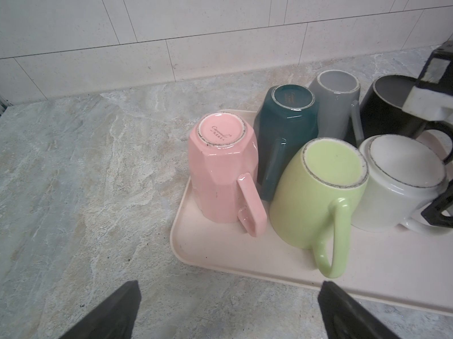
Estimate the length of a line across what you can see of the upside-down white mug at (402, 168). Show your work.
True size ~ 9.1 cm
Edge pixels: (397, 223), (405, 137)
Apparent size = sqrt((405 - 397)**2 + (223 - 137)**2) = 86 px
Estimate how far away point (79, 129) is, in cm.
36.8
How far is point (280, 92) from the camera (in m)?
0.216
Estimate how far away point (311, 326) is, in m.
0.191
